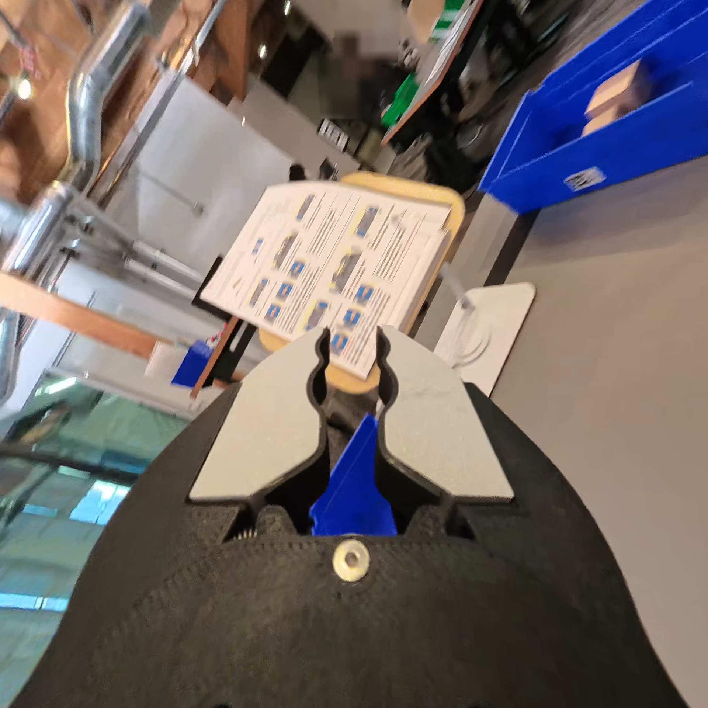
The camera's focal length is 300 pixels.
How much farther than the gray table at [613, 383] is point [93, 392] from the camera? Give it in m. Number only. 3.6
